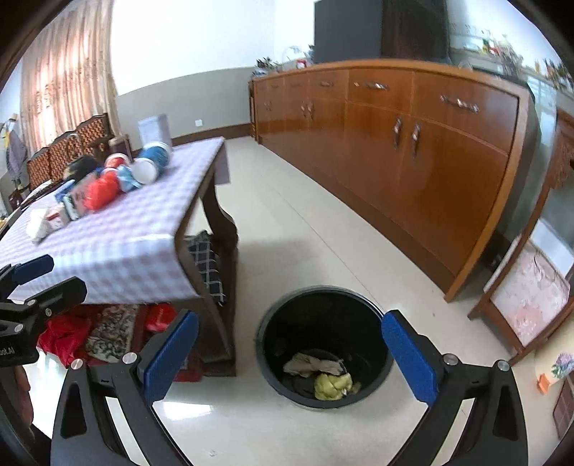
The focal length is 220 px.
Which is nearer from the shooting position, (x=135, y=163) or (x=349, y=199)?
(x=135, y=163)

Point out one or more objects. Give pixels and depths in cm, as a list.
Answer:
- black bin (323,292): 43.2 cm
- beige cloth (312,364): 49.3 cm
- patterned rug (108,330): 45.8 cm
- checked cushion (208,265): 65.4 cm
- long wooden sideboard (413,161): 66.0 cm
- yellow cloth (332,385): 42.7 cm

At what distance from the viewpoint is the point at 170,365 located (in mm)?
73

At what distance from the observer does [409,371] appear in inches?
2.89

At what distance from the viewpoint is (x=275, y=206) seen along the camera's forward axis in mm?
1167

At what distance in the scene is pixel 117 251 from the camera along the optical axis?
0.680 ft

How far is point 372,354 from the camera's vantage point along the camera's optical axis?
393 mm

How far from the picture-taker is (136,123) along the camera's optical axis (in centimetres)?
189.6

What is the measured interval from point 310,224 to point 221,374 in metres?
0.76

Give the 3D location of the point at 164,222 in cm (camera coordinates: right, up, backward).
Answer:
(-15.1, 3.1, -23.5)

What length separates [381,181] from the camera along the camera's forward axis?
0.85m

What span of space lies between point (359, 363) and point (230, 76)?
9.759ft

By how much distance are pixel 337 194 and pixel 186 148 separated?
87.3 cm

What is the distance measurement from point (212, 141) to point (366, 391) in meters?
0.71

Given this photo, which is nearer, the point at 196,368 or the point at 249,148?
the point at 196,368

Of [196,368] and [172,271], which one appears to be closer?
[172,271]

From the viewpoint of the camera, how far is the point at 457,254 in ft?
1.93

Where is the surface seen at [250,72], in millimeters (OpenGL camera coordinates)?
(-481, 2177, -2067)
